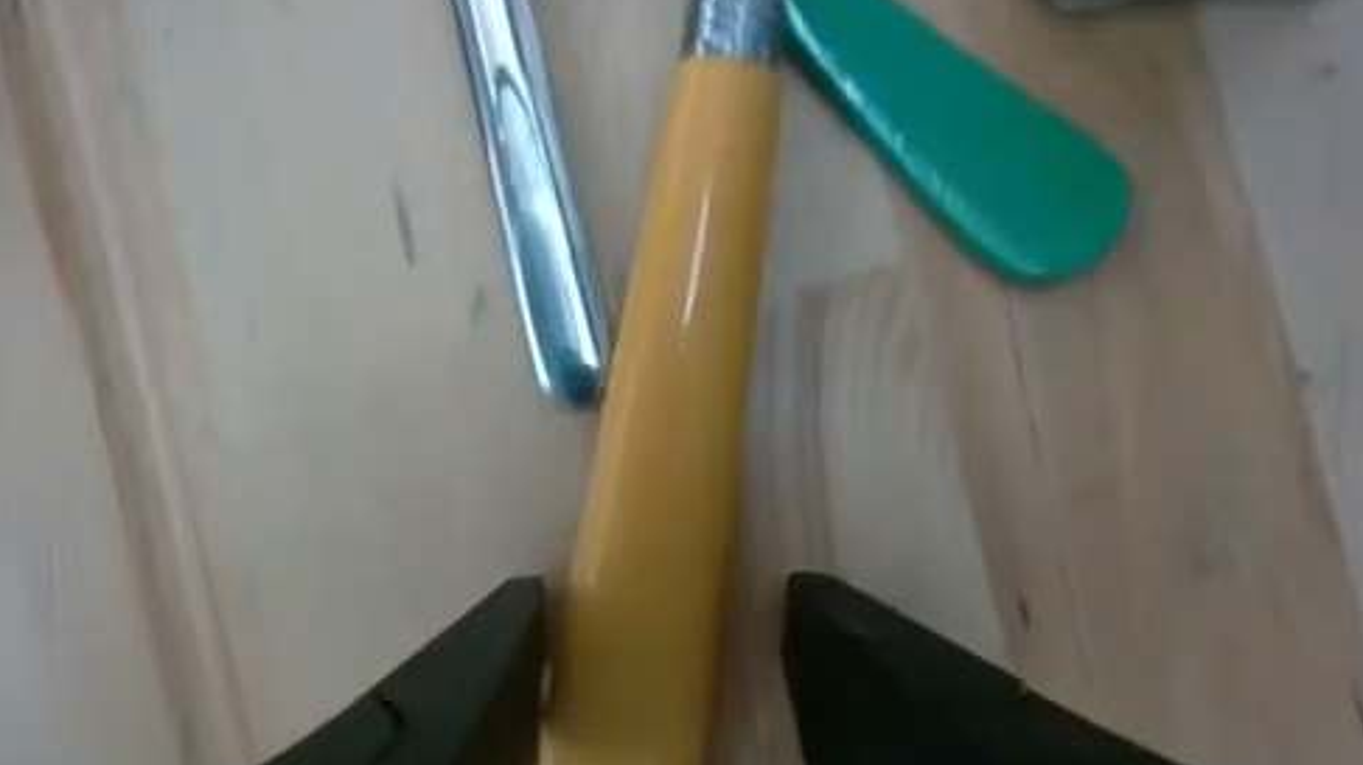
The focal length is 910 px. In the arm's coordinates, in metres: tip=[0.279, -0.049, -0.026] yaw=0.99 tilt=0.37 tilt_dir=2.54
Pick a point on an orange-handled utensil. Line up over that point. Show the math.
Orange-handled utensil: pixel (638, 634)
Going straight down, the gripper lands at: (669, 610)
Error right in the image ≈ -0.004 m
Error up in the image ≈ 0.001 m
Image right, in the arm's axes = (cos(yaw), sin(yaw)) = (cos(0.99), sin(0.99)) = (0.549, 0.836)
Image up, in the arm's axes = (-sin(yaw), cos(yaw)) = (-0.836, 0.549)
Move = error right · image right + error up · image up = -0.004 · (0.549, 0.836) + 0.001 · (-0.836, 0.549) = (-0.003, -0.003) m
New position = tip + move = (0.279, -0.049) + (-0.003, -0.003) = (0.276, -0.052) m
Distance to move = √((-0.003)² + (-0.003)²) = 0.004 m
Lined up to begin with (within 0.02 m)? 0.004 < 0.02, so yes
